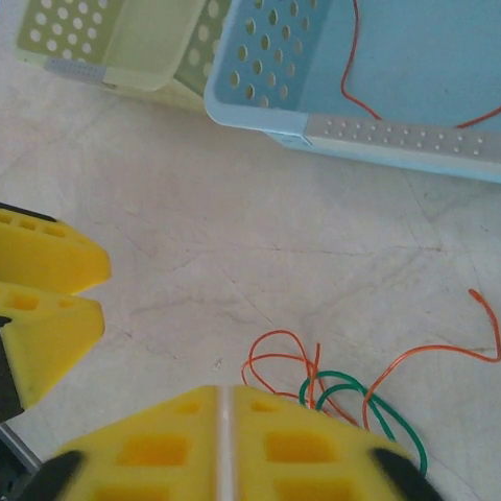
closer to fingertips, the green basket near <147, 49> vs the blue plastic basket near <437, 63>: The blue plastic basket
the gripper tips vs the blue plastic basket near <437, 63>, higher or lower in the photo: Lower
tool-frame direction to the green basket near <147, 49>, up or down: Up
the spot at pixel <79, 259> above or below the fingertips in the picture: Above
